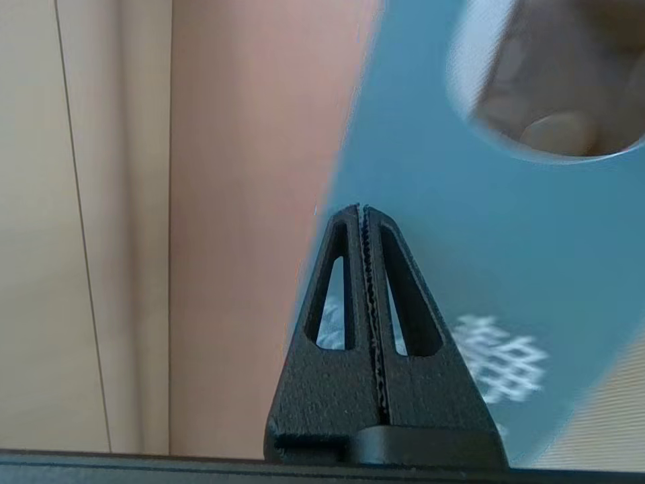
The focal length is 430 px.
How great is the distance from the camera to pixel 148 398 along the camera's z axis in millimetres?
641

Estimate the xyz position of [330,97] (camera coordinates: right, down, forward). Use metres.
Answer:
(0.005, -0.094, 0.282)

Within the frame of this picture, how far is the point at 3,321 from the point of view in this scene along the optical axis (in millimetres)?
411

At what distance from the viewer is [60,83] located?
0.346 meters

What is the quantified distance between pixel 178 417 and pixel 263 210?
0.480 metres

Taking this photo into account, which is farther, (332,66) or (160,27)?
(160,27)

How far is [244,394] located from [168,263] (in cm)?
21.0

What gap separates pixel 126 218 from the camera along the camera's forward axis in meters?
0.462

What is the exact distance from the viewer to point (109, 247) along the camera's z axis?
1.478 feet

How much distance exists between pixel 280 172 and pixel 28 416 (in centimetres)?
41.8

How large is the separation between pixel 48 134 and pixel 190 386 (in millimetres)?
399

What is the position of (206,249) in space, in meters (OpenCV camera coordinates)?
(-0.132, 0.008, 0.485)

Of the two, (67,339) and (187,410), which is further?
(187,410)

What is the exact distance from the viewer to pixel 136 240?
493 millimetres

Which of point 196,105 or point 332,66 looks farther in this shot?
point 196,105

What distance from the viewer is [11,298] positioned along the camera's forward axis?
1.327 ft

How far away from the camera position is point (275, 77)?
12.66 inches
